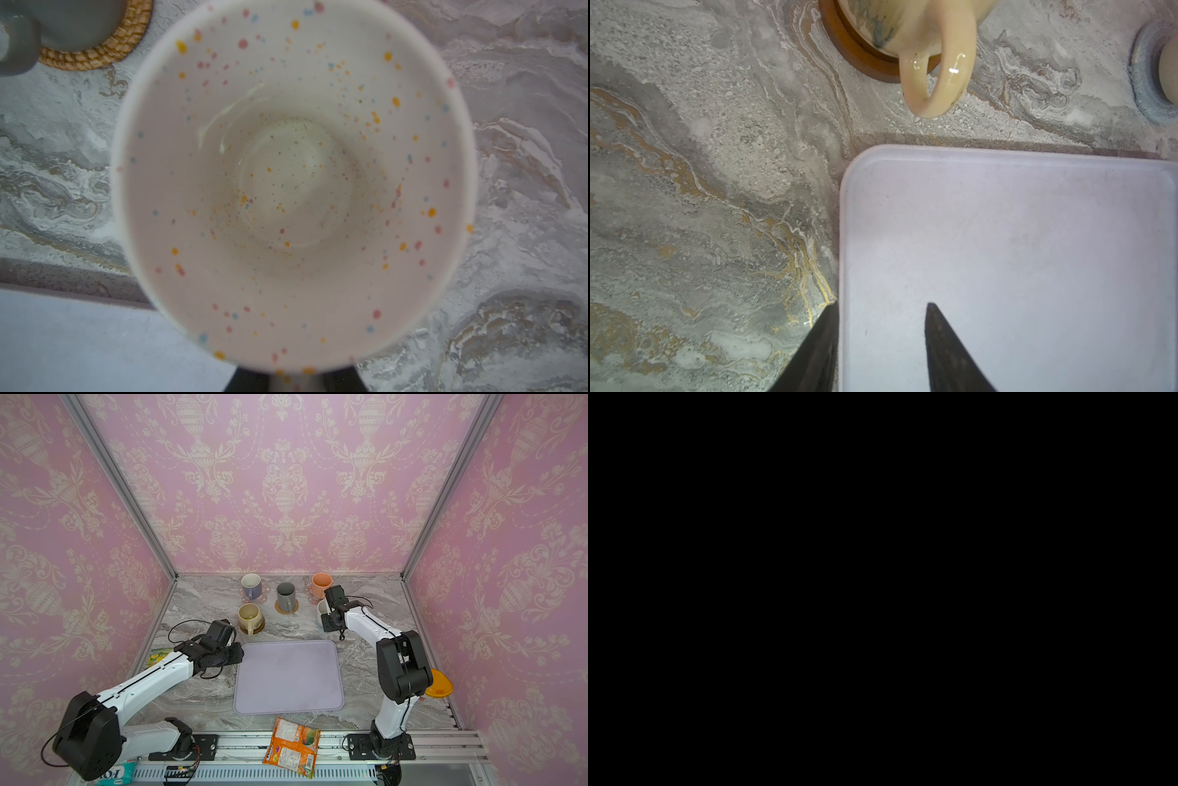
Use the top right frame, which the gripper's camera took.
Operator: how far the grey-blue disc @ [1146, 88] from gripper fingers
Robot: From the fingertips, the distance to the grey-blue disc @ [1146, 88] comes to 35.0 cm.
